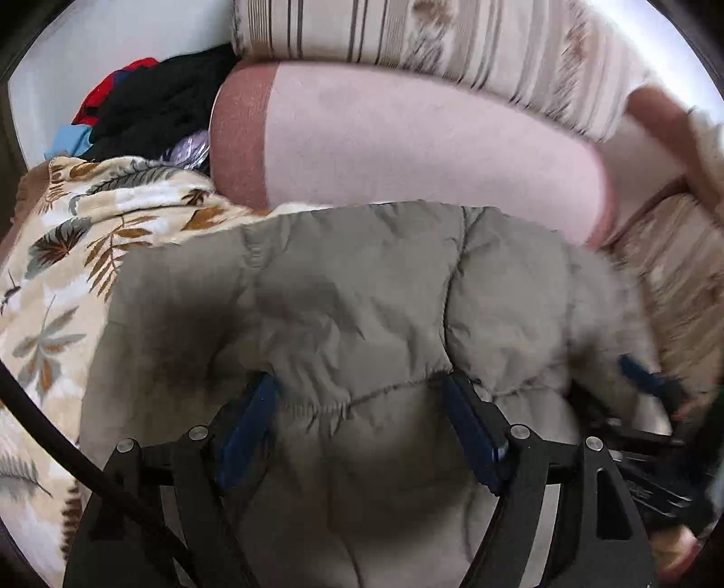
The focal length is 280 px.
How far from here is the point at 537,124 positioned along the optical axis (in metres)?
0.331

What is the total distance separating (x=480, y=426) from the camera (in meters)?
0.074

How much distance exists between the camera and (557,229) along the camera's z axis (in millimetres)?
417

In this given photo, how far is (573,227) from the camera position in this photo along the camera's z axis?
16.30 inches

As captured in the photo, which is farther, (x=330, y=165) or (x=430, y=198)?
(x=430, y=198)

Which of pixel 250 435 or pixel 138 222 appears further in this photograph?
pixel 138 222

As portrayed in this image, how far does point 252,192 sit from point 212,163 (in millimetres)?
95

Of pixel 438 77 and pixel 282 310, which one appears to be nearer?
pixel 282 310

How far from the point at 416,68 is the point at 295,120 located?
0.186 meters

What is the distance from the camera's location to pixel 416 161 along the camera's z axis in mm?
334

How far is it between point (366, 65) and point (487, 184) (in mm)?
246

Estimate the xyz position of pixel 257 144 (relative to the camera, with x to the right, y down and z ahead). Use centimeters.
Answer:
(-13.3, -20.6, 30.3)

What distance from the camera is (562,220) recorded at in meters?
0.402

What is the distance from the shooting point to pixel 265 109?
0.919ft

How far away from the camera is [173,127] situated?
1.018 feet

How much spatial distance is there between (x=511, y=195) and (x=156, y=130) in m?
0.586

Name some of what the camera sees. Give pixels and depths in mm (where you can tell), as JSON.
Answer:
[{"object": "olive quilted puffer jacket", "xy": [362, 294], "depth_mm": 120}, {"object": "leaf-print blanket", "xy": [59, 253]}, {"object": "pink quilted sofa cushion", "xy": [430, 149], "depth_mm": 324}]

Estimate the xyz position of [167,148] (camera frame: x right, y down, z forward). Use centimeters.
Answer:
(-31.0, -24.8, 31.8)
